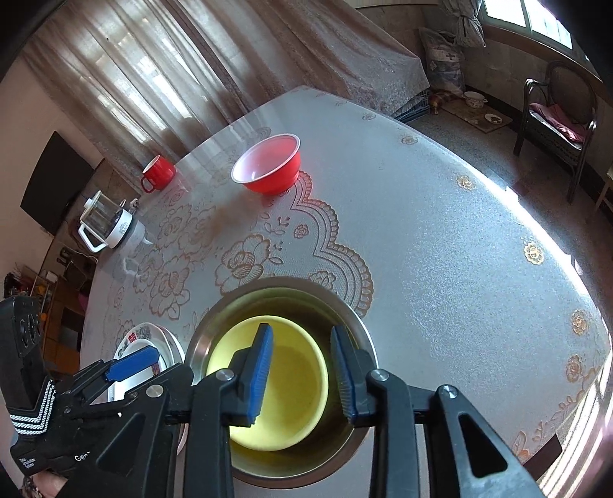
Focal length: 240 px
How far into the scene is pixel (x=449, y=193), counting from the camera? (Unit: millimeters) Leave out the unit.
226
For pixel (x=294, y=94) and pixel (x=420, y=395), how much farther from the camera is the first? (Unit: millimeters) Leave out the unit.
513
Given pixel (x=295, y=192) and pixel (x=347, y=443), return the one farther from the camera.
pixel (x=295, y=192)
